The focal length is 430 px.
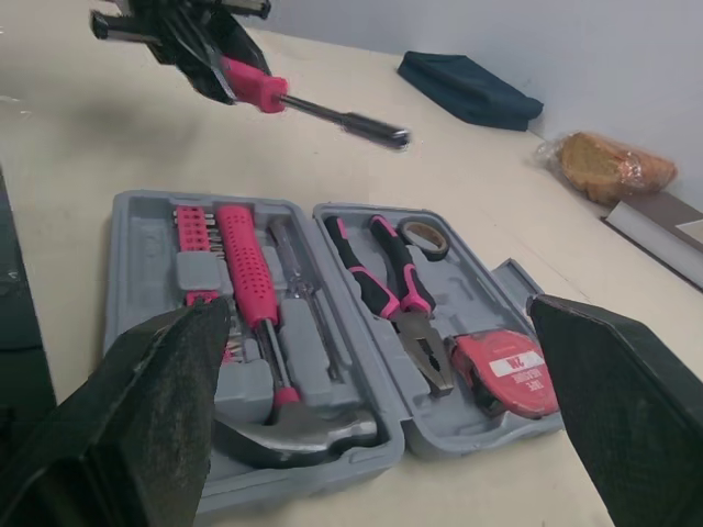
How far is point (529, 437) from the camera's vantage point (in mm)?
238

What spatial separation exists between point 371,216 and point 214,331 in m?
0.25

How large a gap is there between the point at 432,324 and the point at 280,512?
0.14m

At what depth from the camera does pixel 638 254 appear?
508 millimetres

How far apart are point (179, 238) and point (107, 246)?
4.1 cm

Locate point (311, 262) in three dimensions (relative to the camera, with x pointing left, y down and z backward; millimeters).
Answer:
(26, 0, -269)

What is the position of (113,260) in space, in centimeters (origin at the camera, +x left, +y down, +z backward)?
(12.4, -0.1, -22.0)

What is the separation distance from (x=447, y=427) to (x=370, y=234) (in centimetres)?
15.7

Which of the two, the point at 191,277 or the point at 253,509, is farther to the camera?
the point at 191,277

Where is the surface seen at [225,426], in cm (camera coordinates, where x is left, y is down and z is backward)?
(5.1, 6.6, -17.1)

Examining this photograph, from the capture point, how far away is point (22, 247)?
0.754ft

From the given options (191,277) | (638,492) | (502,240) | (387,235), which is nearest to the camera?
(638,492)

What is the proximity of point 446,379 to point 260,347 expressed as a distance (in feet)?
0.33

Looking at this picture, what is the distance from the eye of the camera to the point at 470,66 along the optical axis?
2.684 ft

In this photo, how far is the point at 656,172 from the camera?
56.9cm

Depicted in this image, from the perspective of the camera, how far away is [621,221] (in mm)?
539

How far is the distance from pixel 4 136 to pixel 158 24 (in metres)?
0.15

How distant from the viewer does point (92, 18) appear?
0.24m

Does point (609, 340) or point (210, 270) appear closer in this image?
point (609, 340)

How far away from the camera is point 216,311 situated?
91 mm

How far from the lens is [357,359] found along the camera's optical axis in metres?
0.22

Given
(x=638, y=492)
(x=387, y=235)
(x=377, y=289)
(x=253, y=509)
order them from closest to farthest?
(x=638, y=492) → (x=253, y=509) → (x=377, y=289) → (x=387, y=235)
